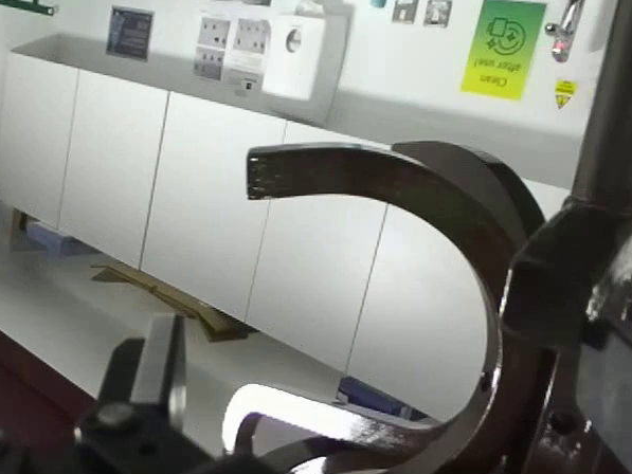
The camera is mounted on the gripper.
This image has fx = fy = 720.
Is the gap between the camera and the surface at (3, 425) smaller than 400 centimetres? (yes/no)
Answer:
yes
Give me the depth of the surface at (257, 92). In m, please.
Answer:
2.880
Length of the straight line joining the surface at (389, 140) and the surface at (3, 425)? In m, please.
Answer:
1.715
